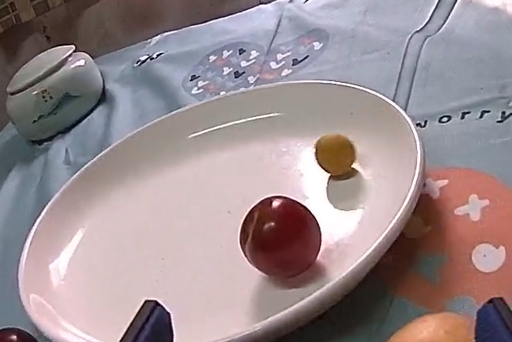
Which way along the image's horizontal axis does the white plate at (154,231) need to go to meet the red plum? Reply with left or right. right
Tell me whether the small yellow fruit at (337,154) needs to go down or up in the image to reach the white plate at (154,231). down
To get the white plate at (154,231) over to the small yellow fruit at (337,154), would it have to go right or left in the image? right
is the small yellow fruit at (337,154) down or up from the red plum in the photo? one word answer up
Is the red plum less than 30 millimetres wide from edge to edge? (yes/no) No.
